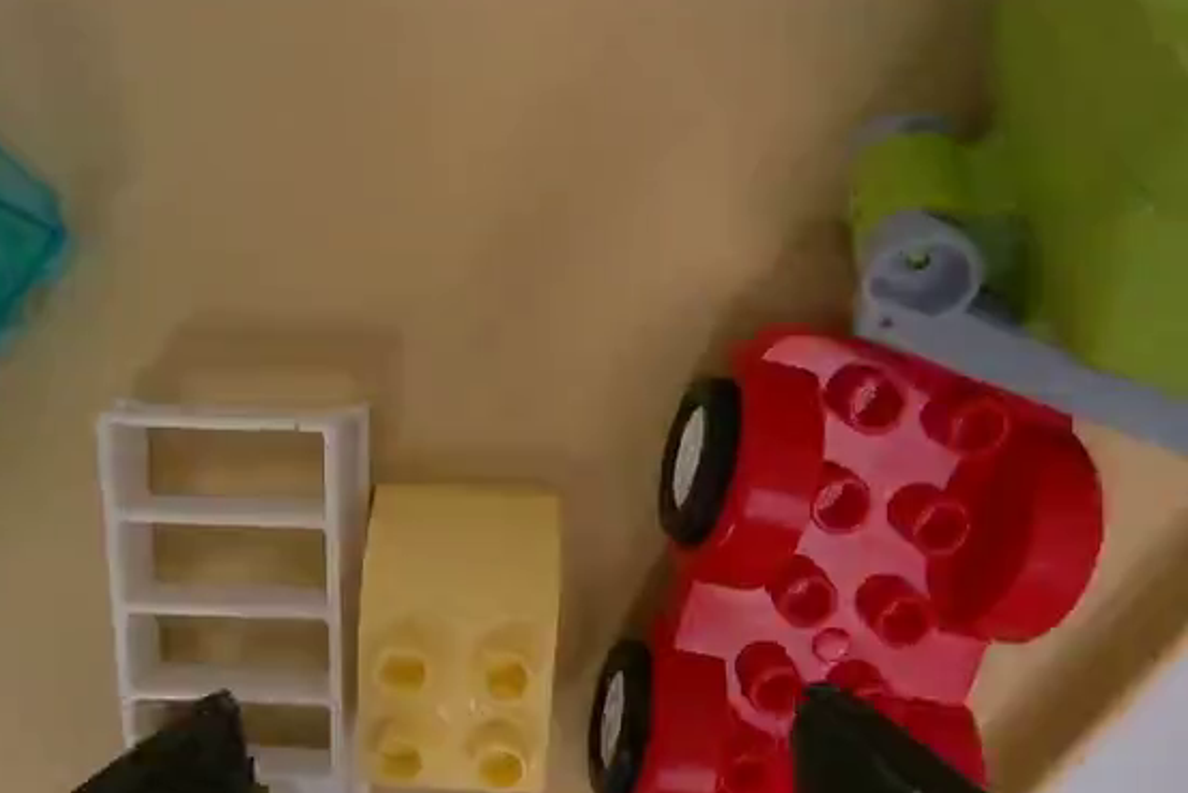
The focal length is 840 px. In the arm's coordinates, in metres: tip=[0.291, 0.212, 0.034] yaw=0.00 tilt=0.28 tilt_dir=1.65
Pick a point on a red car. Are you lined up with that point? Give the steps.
Red car: pixel (813, 594)
Going straight down, the gripper lands at: (527, 600)
Gap right in the image ≈ 0.045 m
Gap up in the image ≈ 0.002 m
Image right, in the arm's axes = (cos(yaw), sin(yaw)) = (cos(0.00), sin(0.00)) = (1.000, 0.000)
Image up, in the arm's axes = (-sin(yaw), cos(yaw)) = (0.000, 1.000)
Move = gap right × image right + gap up × image up = 0.045 × (1.000, 0.000) + 0.002 × (0.000, 1.000) = (0.045, 0.002) m
Target = tip + move = (0.291, 0.212) + (0.045, 0.002) = (0.336, 0.214) m
Length of the move = √(0.045² + 0.002²) = 0.045 m
Lined up (within 0.02 m)? 0.045 ≥ 0.02, so no
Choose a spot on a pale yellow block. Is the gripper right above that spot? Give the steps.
Pale yellow block: pixel (460, 635)
Going straight down, the gripper lands at: (527, 600)
Gap right in the image ≈ -0.011 m
Gap up in the image ≈ -0.005 m
Image right, in the arm's axes = (cos(yaw), sin(yaw)) = (cos(0.00), sin(0.00)) = (1.000, 0.000)
Image up, in the arm's axes = (-sin(yaw), cos(yaw)) = (0.000, 1.000)
Move = gap right × image right + gap up × image up = -0.011 × (1.000, 0.000) + (-0.005) × (0.000, 1.000) = (-0.011, -0.005) m
Target = tip + move = (0.291, 0.212) + (-0.011, -0.005) = (0.280, 0.207) m
Length of the move = √((-0.011)² + (-0.005)²) = 0.012 m
Lined up (within 0.02 m)? 0.012 < 0.02, so yes
